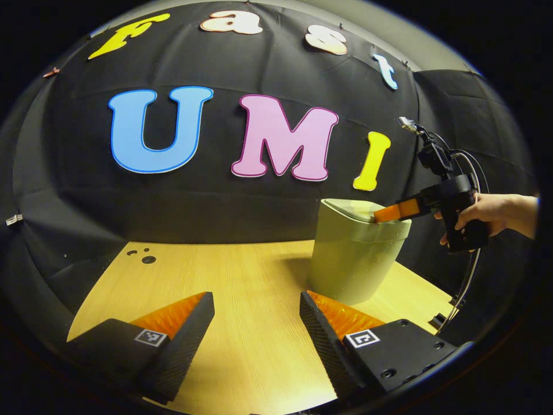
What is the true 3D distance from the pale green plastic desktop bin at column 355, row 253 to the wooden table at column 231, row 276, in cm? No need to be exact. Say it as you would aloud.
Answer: Thirty-seven centimetres.
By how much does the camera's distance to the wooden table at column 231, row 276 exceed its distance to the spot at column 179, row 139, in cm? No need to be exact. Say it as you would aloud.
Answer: Eight centimetres.
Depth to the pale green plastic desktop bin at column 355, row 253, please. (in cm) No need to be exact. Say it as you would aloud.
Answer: Thirty-six centimetres.
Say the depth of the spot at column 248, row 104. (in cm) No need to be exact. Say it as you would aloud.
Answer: Forty-eight centimetres.
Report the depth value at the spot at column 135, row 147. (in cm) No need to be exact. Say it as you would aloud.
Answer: Thirty-nine centimetres.
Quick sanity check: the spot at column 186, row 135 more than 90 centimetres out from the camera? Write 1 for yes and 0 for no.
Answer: 0
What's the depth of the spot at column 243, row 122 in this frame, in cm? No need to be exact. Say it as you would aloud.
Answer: Fifty centimetres.
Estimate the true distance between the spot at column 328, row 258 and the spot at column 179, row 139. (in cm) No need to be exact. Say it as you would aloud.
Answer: Fifty-four centimetres.
